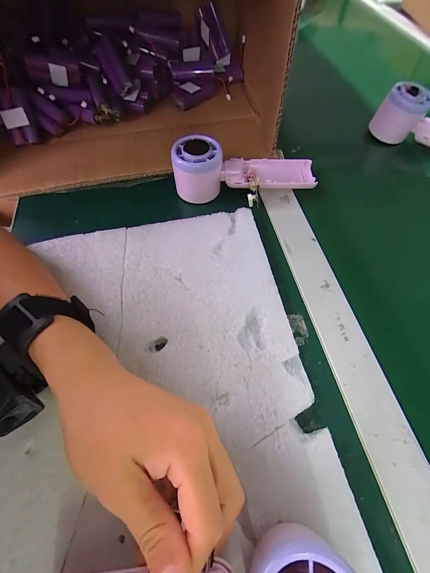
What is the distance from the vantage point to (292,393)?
0.208m

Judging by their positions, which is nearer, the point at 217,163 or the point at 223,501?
the point at 223,501

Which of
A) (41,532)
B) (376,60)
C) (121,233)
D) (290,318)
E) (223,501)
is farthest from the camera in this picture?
(376,60)

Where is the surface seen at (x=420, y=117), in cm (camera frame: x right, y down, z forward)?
(27.8, -22.9, 36.2)

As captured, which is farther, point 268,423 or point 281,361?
point 281,361

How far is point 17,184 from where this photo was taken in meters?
0.341

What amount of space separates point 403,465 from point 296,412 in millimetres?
82

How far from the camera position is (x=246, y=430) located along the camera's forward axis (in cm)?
19.8

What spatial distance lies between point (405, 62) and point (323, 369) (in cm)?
116.6

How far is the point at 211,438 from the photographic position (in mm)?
155

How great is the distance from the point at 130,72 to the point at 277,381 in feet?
1.525

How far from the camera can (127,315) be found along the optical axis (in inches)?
9.71

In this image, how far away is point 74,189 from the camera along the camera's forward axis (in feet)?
1.121

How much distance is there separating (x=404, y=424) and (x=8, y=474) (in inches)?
11.49

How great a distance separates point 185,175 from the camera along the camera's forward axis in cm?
29.4

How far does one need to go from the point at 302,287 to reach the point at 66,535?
262 millimetres

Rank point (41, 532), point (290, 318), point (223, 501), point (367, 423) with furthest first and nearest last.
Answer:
point (290, 318) → point (367, 423) → point (41, 532) → point (223, 501)

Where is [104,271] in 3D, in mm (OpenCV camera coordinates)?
(-111, -15, 268)

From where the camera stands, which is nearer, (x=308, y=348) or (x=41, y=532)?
(x=41, y=532)

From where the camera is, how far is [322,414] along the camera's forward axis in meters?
0.212

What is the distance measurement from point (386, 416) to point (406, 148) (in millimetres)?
393

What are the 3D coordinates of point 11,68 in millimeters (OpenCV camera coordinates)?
(-275, -295, 362)

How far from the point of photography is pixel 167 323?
0.242m
